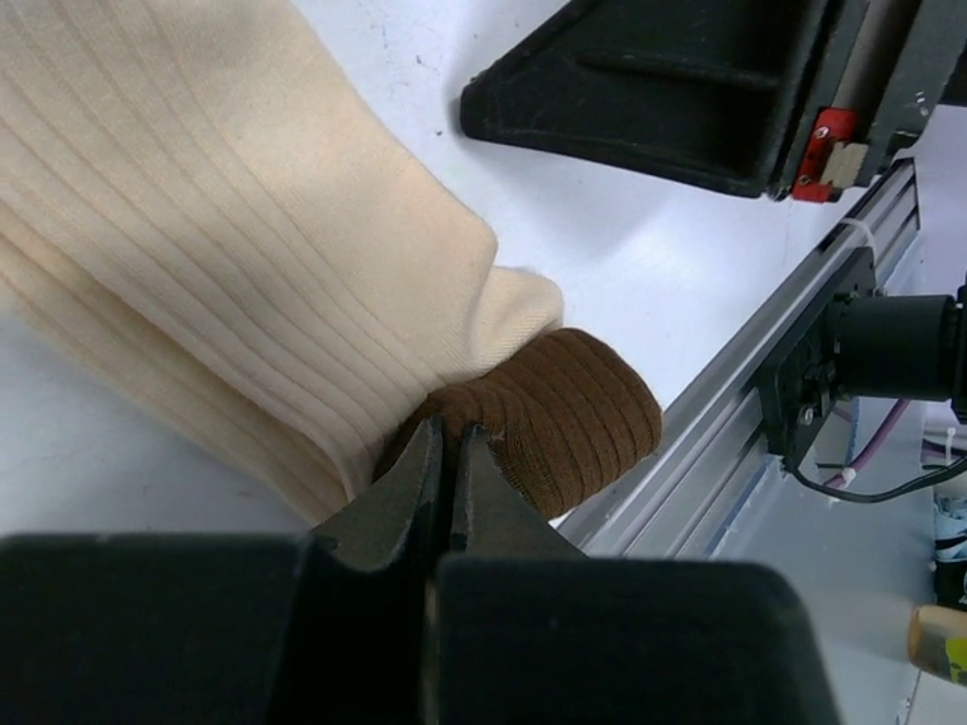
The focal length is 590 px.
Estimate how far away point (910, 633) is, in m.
0.61
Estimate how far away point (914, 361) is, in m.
0.33
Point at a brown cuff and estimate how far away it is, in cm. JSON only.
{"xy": [568, 414], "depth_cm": 15.5}
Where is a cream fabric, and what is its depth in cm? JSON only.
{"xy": [222, 234], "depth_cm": 11.9}
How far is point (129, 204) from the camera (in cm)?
10.6
